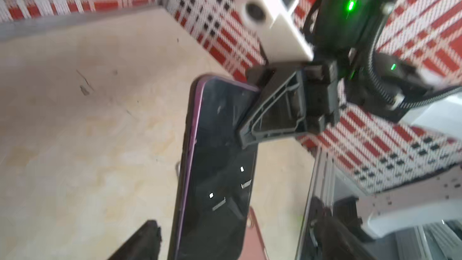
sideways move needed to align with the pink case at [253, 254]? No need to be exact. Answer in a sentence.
My estimate is 3 centimetres right.

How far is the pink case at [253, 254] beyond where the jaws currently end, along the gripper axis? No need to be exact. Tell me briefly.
Still 20 centimetres.

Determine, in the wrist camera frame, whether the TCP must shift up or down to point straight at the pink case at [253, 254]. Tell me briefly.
Down, in the image.

